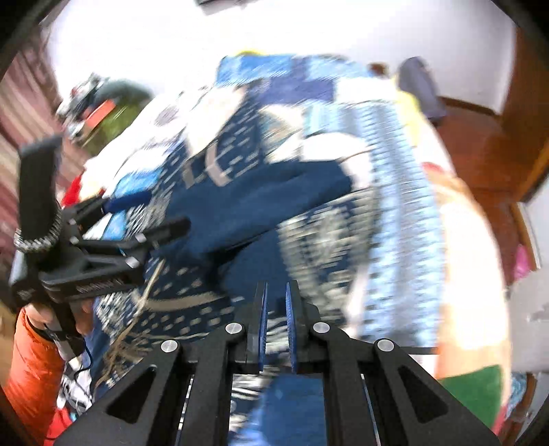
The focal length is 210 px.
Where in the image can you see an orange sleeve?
(31,370)

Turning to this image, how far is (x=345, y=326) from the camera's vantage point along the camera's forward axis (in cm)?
17.1

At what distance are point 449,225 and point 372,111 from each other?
25.9cm

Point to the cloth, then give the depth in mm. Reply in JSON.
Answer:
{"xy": [274, 192], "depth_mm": 254}

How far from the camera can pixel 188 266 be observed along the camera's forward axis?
0.865ft

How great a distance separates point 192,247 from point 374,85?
0.497 meters

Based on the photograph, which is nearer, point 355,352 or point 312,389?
point 355,352

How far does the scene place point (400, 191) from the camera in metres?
0.212

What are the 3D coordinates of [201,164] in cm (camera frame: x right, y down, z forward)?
(-12.3, -11.2, 32.2)

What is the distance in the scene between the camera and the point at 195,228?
29.3cm

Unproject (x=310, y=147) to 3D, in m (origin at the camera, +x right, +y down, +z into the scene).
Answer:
(0.051, -0.125, 0.291)

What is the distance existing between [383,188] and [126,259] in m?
0.257

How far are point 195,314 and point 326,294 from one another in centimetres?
14.9

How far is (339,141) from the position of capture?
272 millimetres

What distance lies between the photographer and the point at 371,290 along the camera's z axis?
0.609ft

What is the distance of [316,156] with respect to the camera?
28.1 centimetres

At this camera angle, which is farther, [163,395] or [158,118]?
[158,118]

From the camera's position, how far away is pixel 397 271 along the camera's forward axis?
18.2cm

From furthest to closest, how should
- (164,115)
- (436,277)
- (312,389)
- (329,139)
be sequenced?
(164,115), (329,139), (436,277), (312,389)
